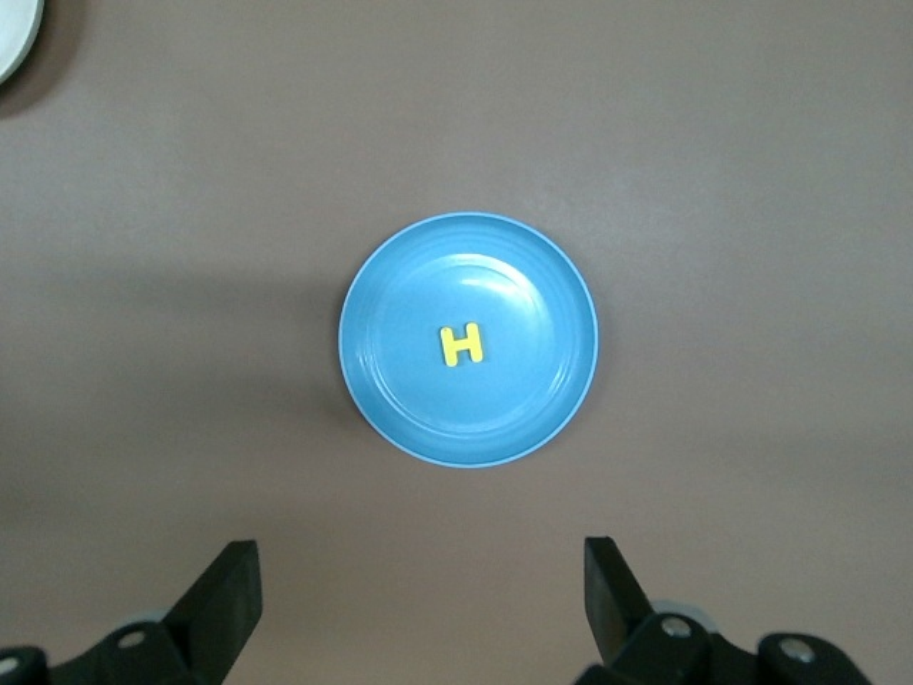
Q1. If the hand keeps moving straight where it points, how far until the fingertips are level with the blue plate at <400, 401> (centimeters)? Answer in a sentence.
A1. That'd be 28.2 cm.

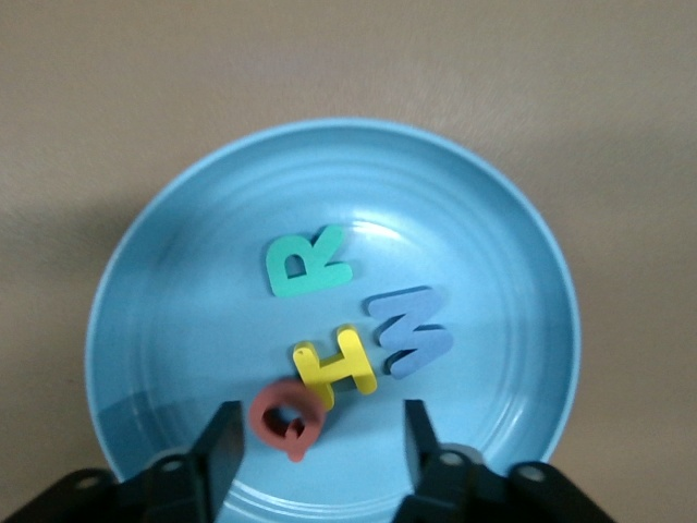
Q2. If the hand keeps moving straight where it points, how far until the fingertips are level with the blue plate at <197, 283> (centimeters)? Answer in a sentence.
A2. That'd be 1.5 cm.

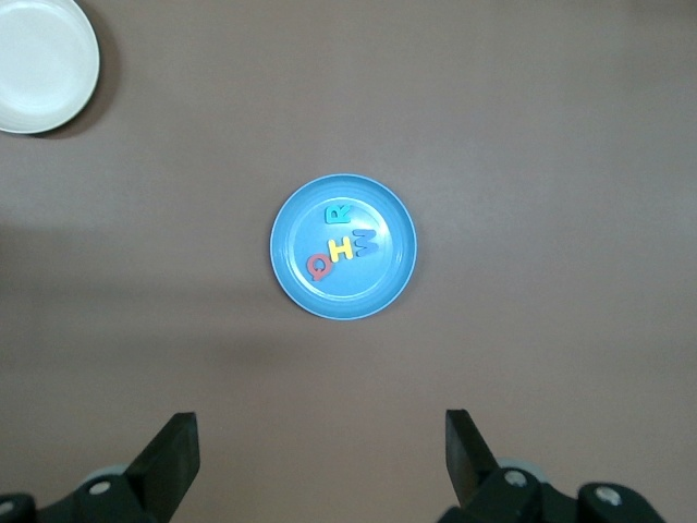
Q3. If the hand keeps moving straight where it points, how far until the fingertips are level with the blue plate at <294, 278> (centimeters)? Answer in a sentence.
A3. That'd be 42.1 cm.

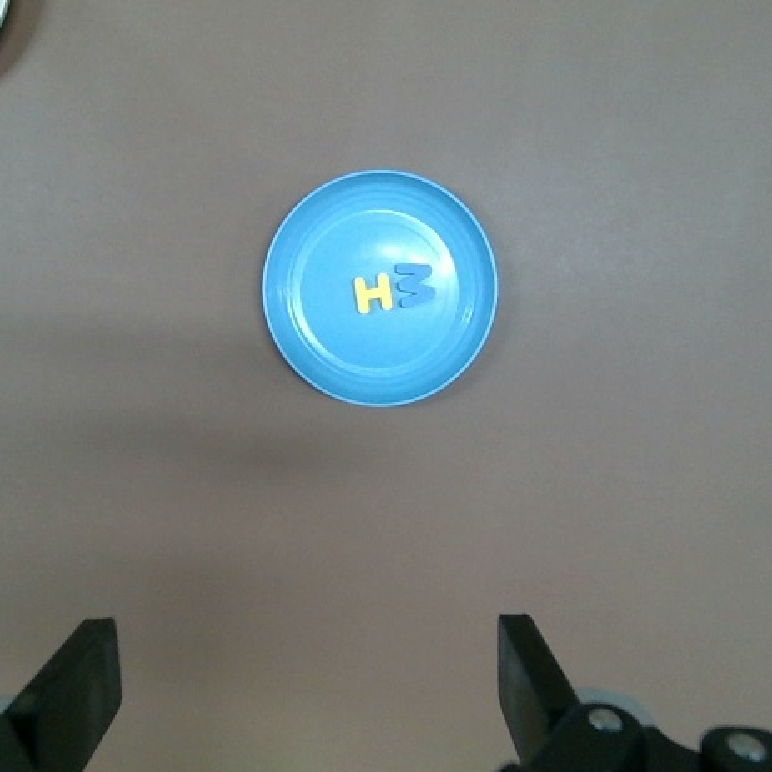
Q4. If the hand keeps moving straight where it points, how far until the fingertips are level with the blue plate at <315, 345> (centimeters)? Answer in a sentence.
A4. That'd be 41.7 cm.

